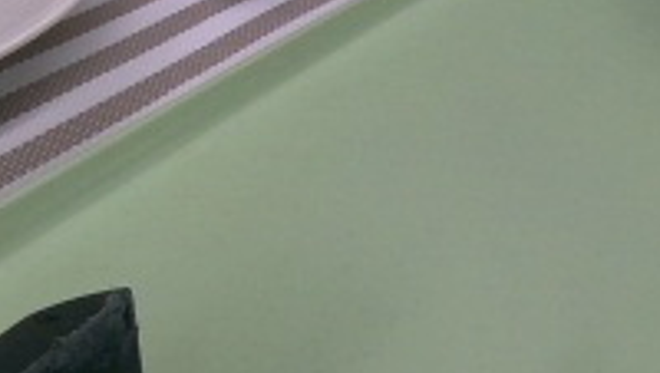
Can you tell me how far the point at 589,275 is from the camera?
201 mm

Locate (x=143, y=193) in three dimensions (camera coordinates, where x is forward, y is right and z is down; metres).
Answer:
(0.213, -0.052, 0.003)

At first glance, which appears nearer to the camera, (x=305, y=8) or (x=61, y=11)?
(x=61, y=11)

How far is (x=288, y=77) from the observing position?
256 mm

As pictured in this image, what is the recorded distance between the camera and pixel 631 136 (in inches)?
9.87

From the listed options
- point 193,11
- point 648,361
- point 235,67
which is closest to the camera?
point 648,361

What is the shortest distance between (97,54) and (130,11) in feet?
0.097

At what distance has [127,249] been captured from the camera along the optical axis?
0.651 ft

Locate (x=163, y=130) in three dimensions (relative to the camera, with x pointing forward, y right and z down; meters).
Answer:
(0.223, -0.048, -0.016)

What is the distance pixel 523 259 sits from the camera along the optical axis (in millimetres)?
204

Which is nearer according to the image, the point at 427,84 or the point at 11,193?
the point at 11,193

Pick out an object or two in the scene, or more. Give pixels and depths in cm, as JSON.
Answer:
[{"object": "tray", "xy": [589, 232], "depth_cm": 21.4}]

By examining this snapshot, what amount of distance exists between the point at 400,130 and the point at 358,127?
0.014 meters

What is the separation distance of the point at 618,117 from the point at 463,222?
8.9 centimetres

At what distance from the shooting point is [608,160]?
24.1 centimetres

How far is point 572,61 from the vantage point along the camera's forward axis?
28.3cm

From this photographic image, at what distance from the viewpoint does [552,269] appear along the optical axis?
7.96 inches

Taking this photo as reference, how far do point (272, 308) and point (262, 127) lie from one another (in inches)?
2.87
